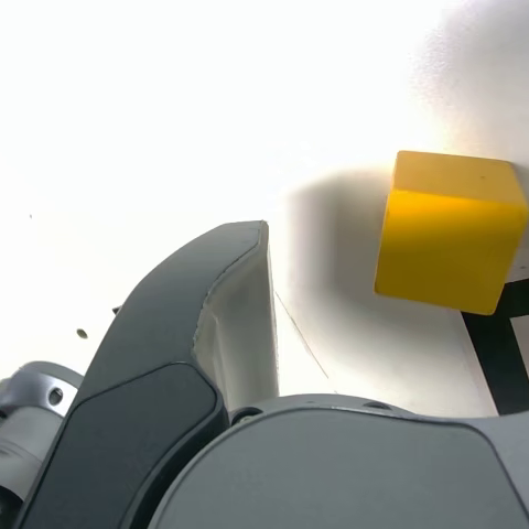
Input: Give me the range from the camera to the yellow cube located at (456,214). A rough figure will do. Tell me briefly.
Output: The camera is 13 cm from the yellow cube located at (456,214).
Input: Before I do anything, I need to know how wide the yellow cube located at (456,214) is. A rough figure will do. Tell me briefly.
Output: About 4 cm across.
